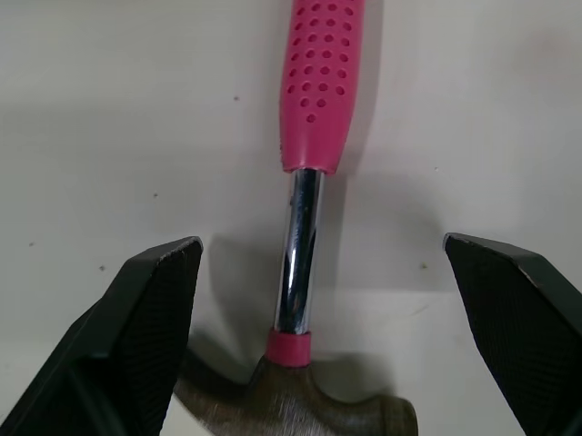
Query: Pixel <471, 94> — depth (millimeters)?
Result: 103
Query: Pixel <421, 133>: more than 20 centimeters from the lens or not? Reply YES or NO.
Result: NO
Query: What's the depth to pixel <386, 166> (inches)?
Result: 4.0
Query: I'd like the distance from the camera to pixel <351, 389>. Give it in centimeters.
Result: 9.8
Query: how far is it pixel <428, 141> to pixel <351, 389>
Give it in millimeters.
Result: 74
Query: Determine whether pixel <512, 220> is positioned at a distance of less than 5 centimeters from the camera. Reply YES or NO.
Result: NO
